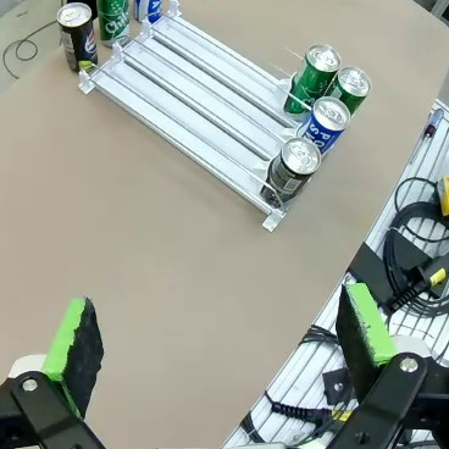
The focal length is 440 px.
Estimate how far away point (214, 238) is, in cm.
61.0
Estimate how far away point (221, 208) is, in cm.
63.0
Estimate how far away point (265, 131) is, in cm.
68.4
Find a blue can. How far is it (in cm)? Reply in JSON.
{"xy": [328, 116], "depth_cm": 54.1}
